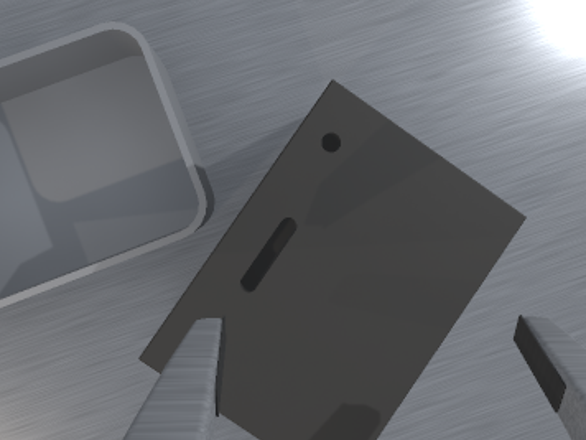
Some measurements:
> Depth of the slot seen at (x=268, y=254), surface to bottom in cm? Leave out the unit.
0.8
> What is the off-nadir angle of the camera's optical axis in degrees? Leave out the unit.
5
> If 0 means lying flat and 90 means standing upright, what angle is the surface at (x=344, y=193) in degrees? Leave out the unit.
0
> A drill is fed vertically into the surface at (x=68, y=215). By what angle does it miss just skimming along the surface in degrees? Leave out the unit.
90
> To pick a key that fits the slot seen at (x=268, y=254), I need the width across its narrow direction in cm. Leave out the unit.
0.5
